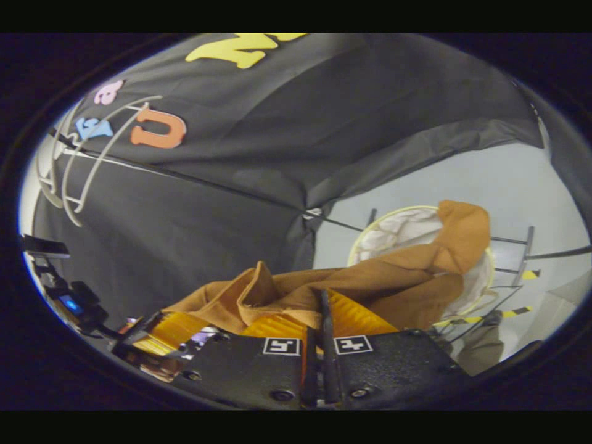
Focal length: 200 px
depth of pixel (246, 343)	6.7 centimeters
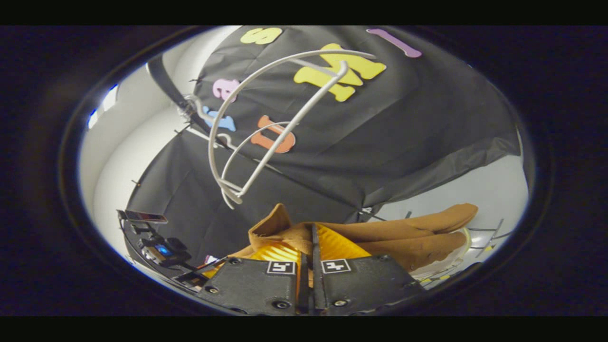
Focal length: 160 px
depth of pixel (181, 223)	102.8 centimeters
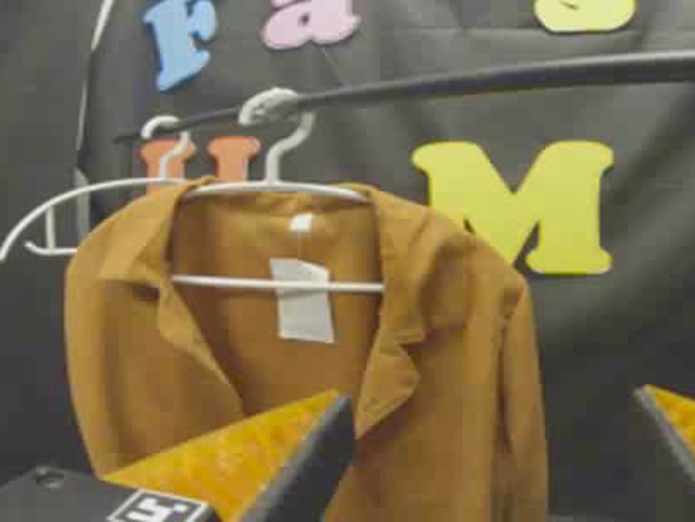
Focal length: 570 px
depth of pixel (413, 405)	42.3 centimeters
